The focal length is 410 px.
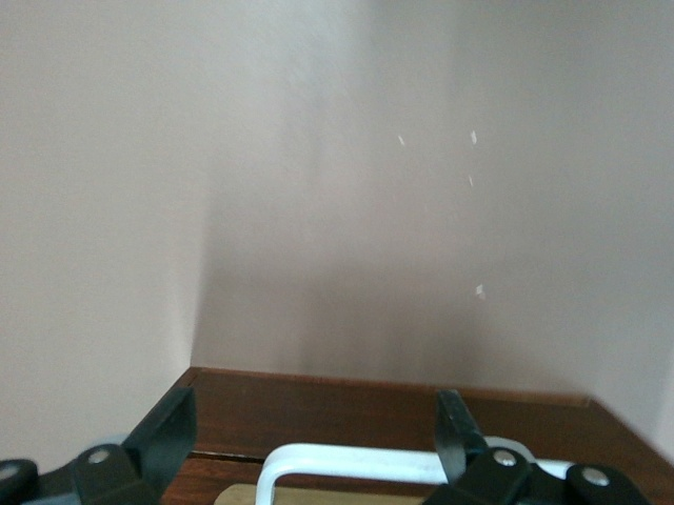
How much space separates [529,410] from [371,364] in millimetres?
130

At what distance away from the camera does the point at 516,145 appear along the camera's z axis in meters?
0.315

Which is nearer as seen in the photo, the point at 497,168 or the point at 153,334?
the point at 497,168

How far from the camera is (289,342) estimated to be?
0.346m

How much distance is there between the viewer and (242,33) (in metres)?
0.305

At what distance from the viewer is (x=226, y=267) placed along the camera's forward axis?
33.6cm

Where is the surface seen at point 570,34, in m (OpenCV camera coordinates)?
(0.171, -0.166, 0.301)

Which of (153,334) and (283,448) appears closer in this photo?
(283,448)

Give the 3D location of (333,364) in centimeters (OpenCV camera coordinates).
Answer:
(-0.6, 9.2, 34.8)

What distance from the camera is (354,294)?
0.338m

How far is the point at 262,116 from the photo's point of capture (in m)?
0.315

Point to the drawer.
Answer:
(317,495)

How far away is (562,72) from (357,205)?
18.4 centimetres

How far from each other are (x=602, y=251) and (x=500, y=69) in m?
0.166

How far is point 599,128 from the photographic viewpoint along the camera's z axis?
1.023 ft

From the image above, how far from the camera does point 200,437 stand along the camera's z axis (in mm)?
253

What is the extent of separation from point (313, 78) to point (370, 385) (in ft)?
0.823

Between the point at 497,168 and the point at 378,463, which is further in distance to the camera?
the point at 497,168
